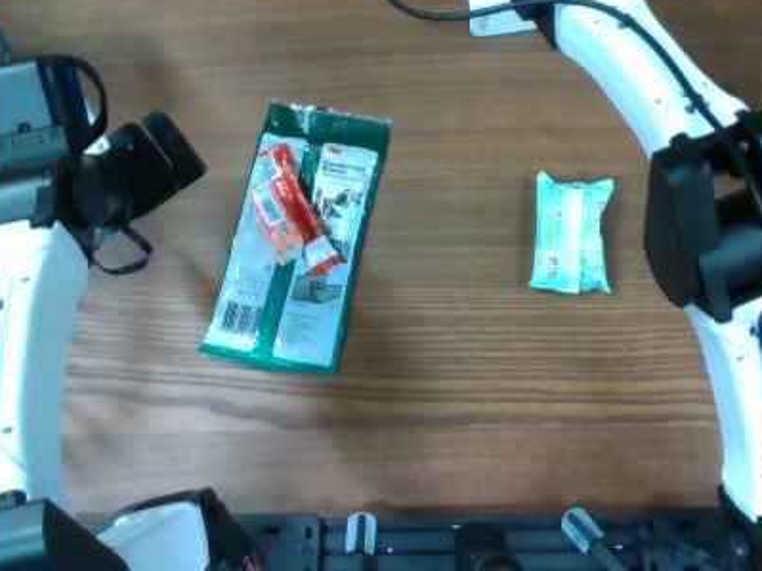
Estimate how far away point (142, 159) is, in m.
0.71
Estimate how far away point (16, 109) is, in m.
0.58
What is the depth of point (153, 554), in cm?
58.9
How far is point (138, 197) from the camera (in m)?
0.71
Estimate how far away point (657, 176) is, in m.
0.57
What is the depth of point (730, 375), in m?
0.63
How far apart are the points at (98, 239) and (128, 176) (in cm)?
6.7
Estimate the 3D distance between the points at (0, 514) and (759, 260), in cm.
47.4
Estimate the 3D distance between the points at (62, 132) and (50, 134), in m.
0.008
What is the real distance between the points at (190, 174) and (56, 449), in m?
0.31
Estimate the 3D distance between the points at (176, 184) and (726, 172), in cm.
42.9
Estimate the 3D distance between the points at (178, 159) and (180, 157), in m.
0.002
